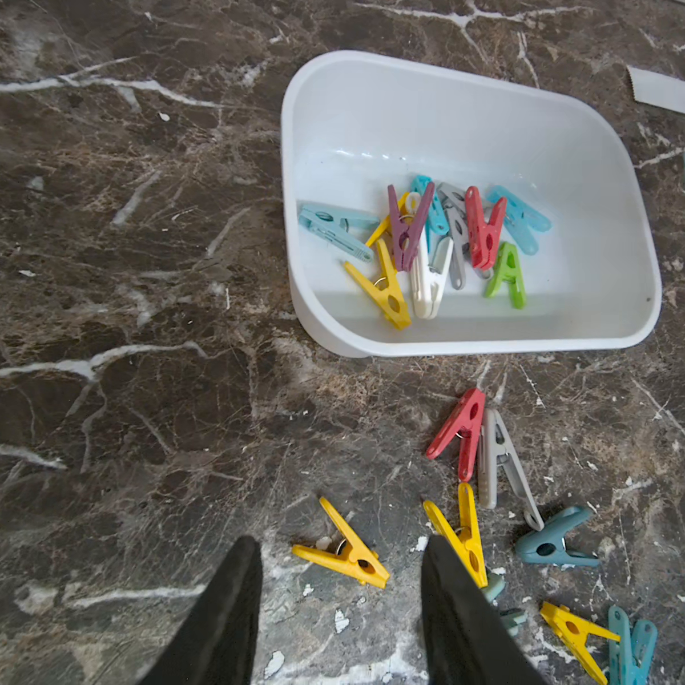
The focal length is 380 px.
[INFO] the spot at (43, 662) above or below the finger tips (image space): below
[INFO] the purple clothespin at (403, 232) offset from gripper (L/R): 4.1 centimetres right
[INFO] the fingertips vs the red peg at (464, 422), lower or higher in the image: lower
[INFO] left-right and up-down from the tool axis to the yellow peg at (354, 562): 0.8 centimetres right, 10.8 centimetres down
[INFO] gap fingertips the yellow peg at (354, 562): 13.2 centimetres
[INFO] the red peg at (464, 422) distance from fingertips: 17.2 centimetres
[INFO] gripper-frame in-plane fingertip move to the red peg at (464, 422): 8.1 centimetres right, 6.7 centimetres down
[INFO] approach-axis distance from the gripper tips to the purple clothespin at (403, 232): 18.4 centimetres
